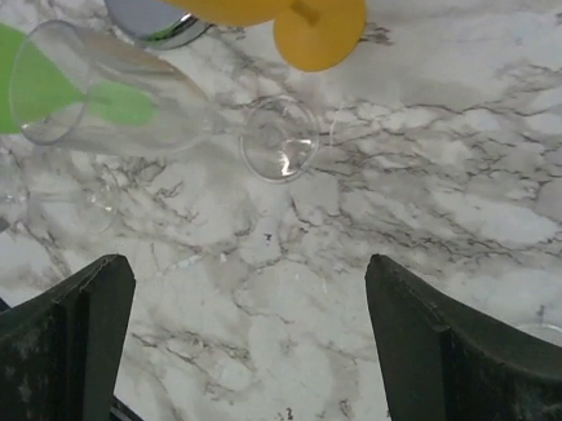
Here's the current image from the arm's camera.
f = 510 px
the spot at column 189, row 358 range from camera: 43.7 centimeters
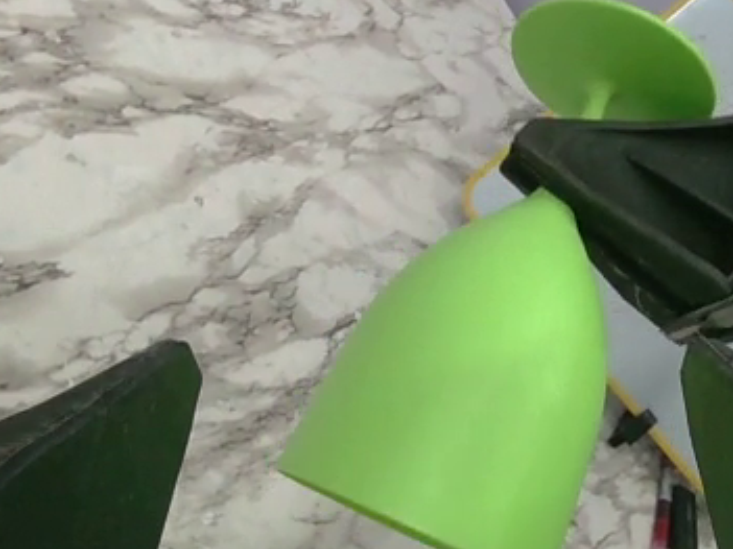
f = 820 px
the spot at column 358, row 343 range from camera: 22.4 centimeters
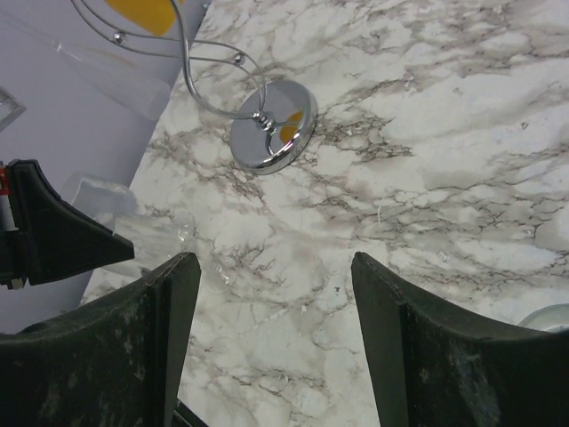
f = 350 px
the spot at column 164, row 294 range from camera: 10.7 centimeters
